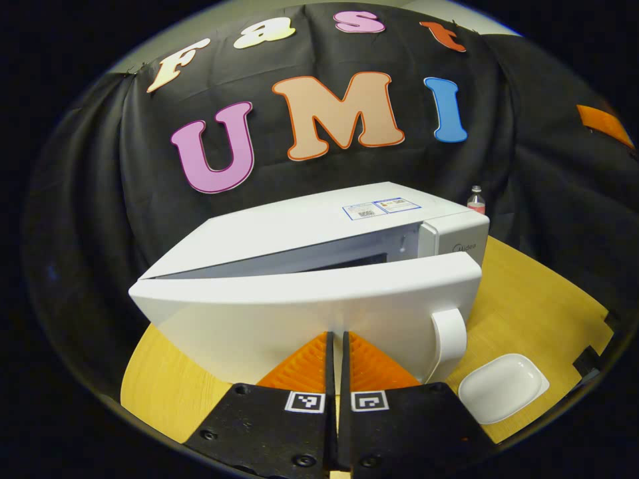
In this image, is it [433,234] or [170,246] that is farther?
[170,246]

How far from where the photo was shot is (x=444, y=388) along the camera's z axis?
0.179 feet

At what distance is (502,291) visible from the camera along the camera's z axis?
1.032 ft

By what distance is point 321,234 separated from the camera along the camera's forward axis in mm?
197

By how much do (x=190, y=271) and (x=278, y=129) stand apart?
1.747ft

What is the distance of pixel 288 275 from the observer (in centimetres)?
13.8

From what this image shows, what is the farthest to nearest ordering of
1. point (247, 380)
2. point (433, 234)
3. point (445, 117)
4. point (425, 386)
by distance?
1. point (445, 117)
2. point (247, 380)
3. point (433, 234)
4. point (425, 386)

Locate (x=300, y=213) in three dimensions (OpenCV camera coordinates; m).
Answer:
(-0.025, -0.039, 0.277)

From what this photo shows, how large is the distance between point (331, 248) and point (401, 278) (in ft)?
0.256

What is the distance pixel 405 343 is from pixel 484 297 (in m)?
0.328

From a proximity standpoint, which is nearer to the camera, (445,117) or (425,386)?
(425,386)

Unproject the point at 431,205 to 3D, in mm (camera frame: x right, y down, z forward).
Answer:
(128, -45, 218)

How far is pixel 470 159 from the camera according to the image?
0.545 metres

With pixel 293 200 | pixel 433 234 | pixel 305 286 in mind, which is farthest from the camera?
pixel 293 200

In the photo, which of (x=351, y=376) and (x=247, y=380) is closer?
(x=351, y=376)

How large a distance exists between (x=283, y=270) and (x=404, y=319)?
0.371 feet

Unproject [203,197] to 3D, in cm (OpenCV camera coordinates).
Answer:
(-38.3, -15.7, 61.1)

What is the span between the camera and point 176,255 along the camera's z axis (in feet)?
0.719

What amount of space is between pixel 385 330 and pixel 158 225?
0.817 metres

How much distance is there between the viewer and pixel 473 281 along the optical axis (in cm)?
11.2

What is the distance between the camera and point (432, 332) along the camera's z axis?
13.3cm

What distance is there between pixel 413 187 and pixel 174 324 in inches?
27.06

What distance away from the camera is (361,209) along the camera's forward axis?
24.5 centimetres
